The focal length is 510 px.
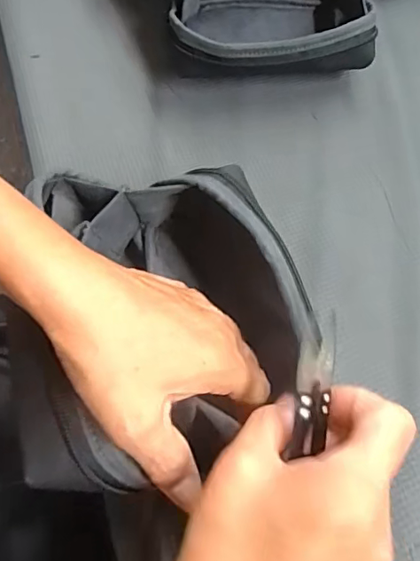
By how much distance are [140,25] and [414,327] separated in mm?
362

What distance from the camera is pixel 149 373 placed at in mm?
222

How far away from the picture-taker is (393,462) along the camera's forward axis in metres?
0.206

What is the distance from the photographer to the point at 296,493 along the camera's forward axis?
8.08 inches

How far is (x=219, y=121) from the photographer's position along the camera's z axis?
40.5 cm

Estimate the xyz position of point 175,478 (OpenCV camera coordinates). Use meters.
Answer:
(-0.013, 0.079, 0.241)

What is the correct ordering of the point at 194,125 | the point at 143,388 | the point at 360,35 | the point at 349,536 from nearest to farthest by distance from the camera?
the point at 349,536
the point at 143,388
the point at 360,35
the point at 194,125

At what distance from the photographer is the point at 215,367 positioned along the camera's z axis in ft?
0.761

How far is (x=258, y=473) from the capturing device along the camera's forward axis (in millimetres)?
216

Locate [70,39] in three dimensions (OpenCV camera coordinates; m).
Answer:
(-0.132, -0.230, 0.449)

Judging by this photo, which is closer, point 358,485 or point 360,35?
point 358,485

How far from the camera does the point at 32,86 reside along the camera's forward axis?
426 mm

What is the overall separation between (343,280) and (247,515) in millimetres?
188

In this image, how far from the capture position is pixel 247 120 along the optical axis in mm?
401

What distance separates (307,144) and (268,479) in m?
0.263

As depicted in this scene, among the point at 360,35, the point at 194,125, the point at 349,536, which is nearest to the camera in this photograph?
the point at 349,536

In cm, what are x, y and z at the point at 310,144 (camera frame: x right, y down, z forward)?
(8.3, -11.3, 39.3)

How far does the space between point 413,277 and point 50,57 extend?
36.3 centimetres

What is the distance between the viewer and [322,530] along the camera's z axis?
0.194m

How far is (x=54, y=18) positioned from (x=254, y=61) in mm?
234

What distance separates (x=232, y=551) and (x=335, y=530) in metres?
0.037

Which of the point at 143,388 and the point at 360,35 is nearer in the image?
the point at 143,388
